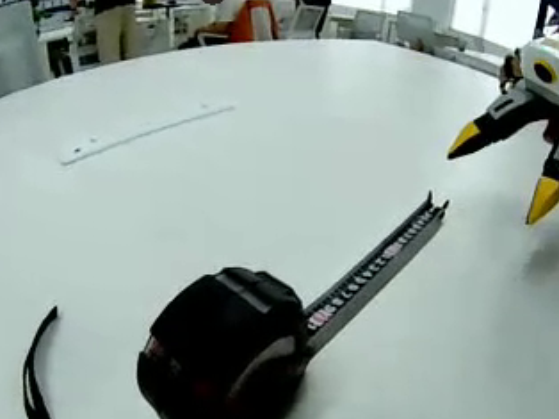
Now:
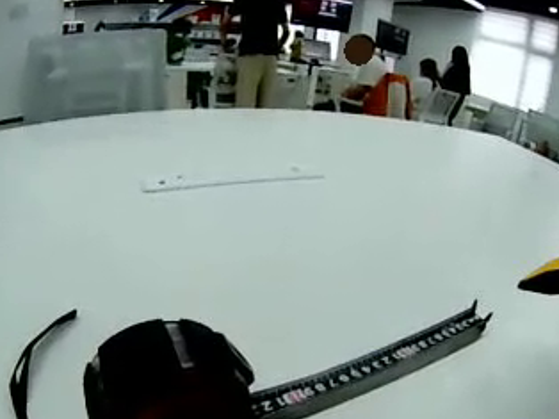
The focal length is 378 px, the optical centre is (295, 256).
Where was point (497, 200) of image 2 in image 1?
[403, 100]
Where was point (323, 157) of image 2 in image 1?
[224, 90]
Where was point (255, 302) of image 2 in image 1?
[232, 241]
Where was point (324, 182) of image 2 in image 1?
[238, 112]
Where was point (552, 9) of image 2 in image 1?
out of view
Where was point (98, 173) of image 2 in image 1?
[4, 163]
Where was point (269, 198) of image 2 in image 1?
[193, 139]
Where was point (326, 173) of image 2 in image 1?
[236, 104]
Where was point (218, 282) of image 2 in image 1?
[185, 233]
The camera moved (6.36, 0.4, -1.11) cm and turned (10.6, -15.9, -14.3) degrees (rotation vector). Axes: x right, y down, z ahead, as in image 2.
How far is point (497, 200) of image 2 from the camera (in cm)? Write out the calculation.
Match in image 1: (403, 100)
Lens distortion: too large to triangulate
Depth by eye ≈ 61.7 cm
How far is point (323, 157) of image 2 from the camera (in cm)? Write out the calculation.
Match in image 1: (224, 90)
Lens distortion: too large to triangulate
Depth by eye ≈ 67.4 cm
